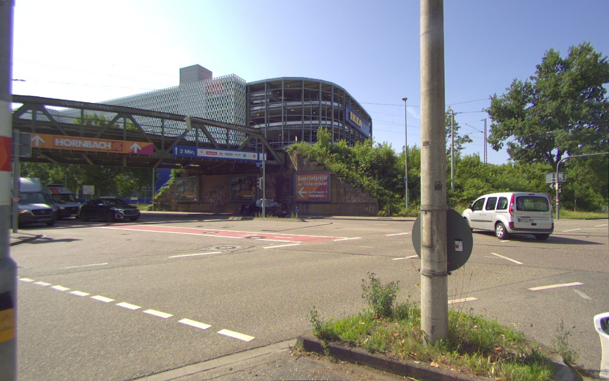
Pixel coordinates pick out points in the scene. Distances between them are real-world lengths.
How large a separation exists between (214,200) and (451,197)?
2515 cm

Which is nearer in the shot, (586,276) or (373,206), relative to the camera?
(586,276)

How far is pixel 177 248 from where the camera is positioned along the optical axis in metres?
10.5

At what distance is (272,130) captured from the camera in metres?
75.6

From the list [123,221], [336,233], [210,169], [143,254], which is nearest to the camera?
[143,254]

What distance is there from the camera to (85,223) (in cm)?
2211

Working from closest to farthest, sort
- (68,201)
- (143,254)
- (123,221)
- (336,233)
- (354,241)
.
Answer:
(143,254), (354,241), (336,233), (123,221), (68,201)

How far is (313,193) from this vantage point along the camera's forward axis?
3071 centimetres

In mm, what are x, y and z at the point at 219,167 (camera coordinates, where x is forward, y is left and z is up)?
(37203, 10408, 2873)

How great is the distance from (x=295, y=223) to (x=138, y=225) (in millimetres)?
9988

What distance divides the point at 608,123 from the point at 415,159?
168ft

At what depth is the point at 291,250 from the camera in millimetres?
9746

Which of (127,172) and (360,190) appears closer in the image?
(360,190)

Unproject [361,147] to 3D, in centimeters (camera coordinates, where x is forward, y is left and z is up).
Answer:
(3287, -576, 454)

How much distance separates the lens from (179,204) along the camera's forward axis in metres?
38.2

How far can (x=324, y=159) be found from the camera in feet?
104

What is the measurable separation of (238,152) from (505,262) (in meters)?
26.2

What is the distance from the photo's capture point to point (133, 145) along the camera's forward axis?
2602 cm

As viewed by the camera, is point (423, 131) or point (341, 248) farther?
point (341, 248)

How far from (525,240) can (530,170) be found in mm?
50774

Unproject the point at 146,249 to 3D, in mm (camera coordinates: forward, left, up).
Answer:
(10430, 5358, -1807)

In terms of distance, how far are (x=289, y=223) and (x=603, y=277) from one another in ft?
54.2

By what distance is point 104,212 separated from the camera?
2176 centimetres
